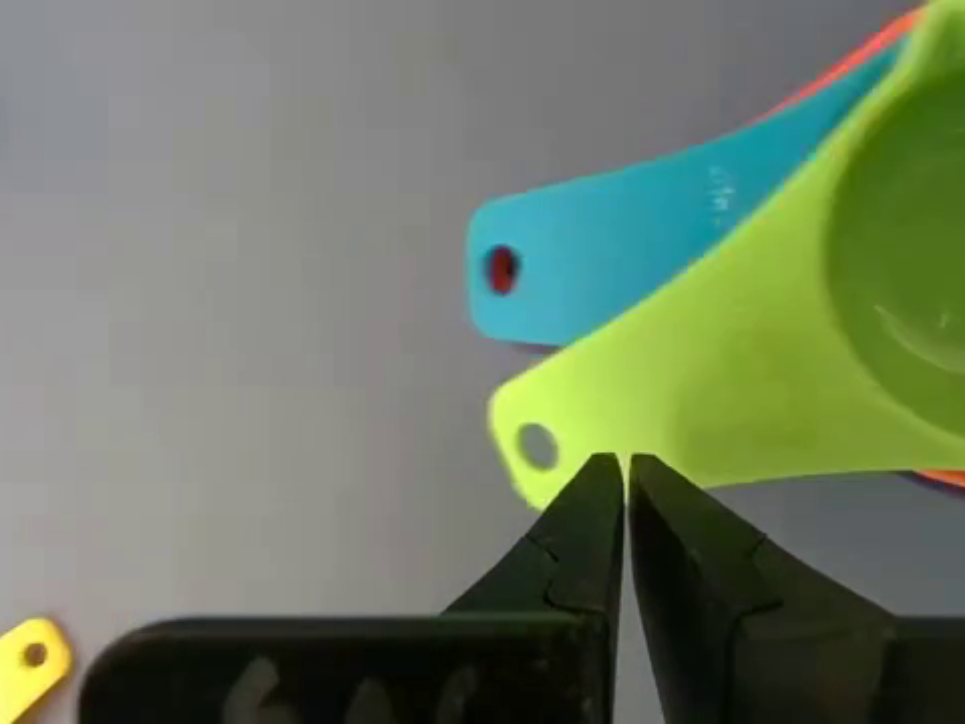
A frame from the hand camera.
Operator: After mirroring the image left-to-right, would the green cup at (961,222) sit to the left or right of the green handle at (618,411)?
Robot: Left.
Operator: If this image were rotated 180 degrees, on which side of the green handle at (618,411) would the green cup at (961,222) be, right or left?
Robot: Left.
